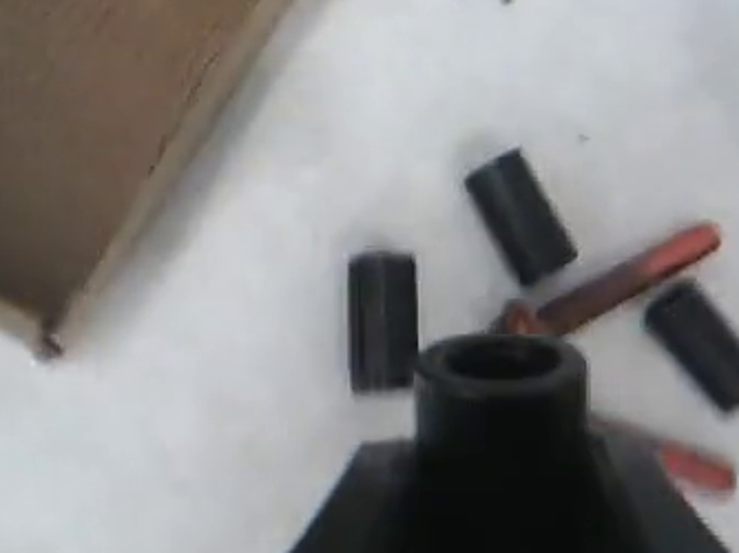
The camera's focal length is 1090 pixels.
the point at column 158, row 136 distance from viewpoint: 30.0 centimeters.
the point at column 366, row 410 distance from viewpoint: 30.5 centimeters.
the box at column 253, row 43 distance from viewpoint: 29.0 centimeters.
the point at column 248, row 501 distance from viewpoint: 29.6 centimeters.
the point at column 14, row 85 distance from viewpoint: 29.4 centimeters.
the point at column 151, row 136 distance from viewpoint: 30.0 centimeters.
